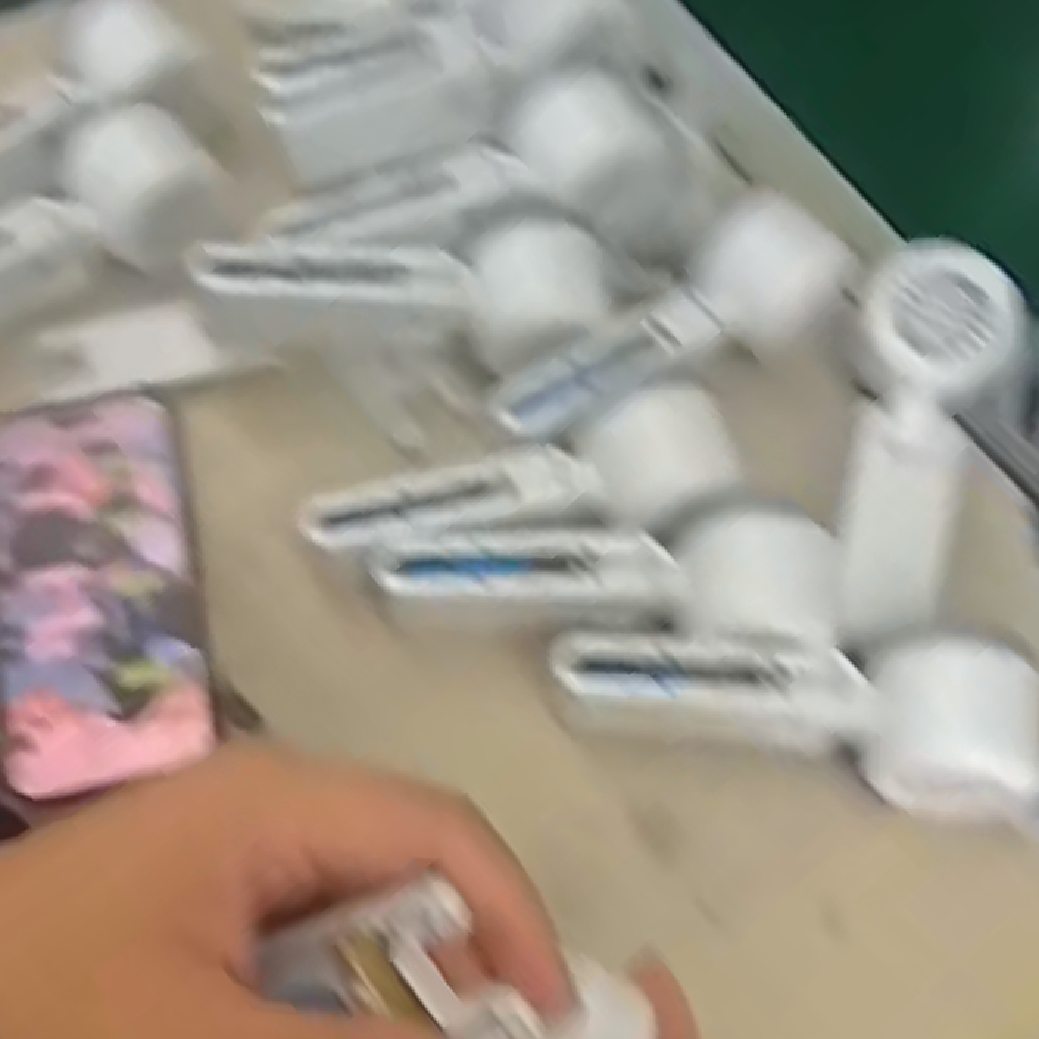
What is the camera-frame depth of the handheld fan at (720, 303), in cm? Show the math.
Edge pixels: (522, 438), (812, 215)
Actual span across the line of sight: about 15.0 cm
Apparent span = sqrt((812 - 522)^2 + (438 - 215)^2) = 366 px
Focal length: about 1180 px
Depth = focal length * actual span / apparent span = 1180 * 15.0 / 366 = 48.4 cm
